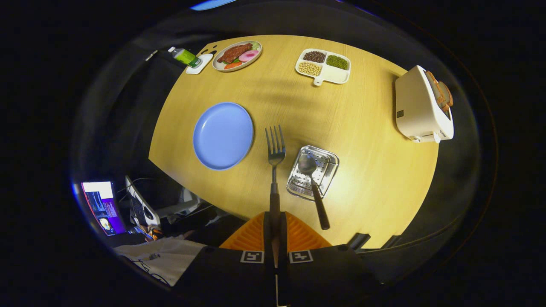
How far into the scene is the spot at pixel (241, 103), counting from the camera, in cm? 37.2 centimeters
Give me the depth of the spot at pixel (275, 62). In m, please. 0.343 meters
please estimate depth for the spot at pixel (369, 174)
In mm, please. 302 millimeters
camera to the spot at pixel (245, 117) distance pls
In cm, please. 36.0 centimeters
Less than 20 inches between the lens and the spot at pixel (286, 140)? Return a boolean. true
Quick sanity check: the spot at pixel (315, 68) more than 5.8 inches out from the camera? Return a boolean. true
